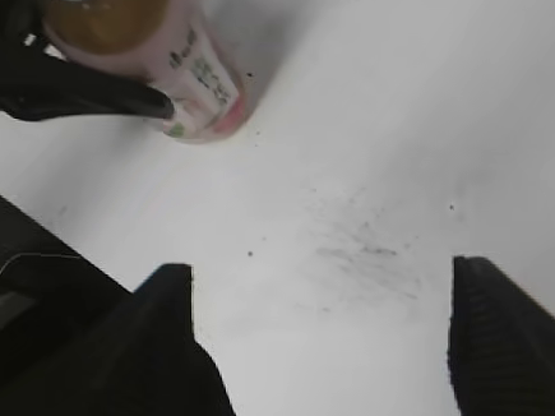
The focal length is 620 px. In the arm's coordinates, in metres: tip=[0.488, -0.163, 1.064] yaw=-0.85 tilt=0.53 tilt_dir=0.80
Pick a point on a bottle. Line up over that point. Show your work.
Bottle: pixel (137, 22)
Where the gripper would land: (335, 261)
Error right in the picture ≈ -0.074 m
Error up in the picture ≈ 0.097 m
Picture right, in the arm's axes = (cos(yaw), sin(yaw)) = (cos(-0.85), sin(-0.85)) = (0.660, -0.751)
Picture up, in the arm's axes = (-sin(yaw), cos(yaw)) = (0.751, 0.660)
Move = error right * picture right + error up * picture up = -0.074 * (0.660, -0.751) + 0.097 * (0.751, 0.660) = (0.024, 0.120) m
Goal = tip + move = (0.488, -0.163) + (0.024, 0.120) = (0.512, -0.043) m
Distance to move = sqrt(0.024^2 + 0.120^2) = 0.122 m
Lined up already (within 0.02 m)? 0.122 >= 0.02, so no
